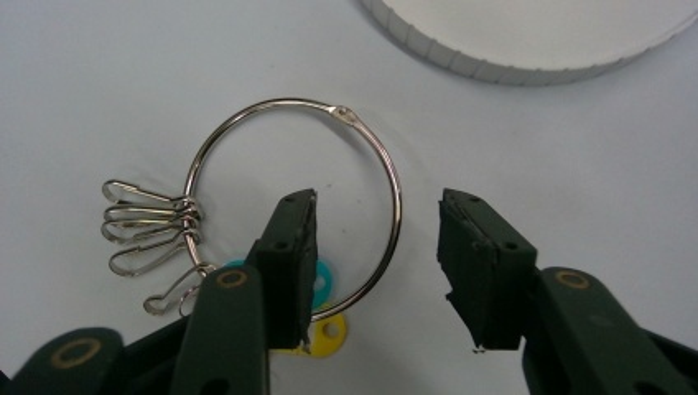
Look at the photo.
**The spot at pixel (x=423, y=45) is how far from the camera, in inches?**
5.6

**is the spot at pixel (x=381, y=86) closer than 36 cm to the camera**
Yes

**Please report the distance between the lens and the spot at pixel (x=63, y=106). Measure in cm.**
15.5

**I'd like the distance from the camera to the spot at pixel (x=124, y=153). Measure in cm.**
15.3

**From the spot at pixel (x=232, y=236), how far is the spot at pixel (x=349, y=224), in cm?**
4.9

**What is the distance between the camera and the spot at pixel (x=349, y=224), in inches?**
5.8

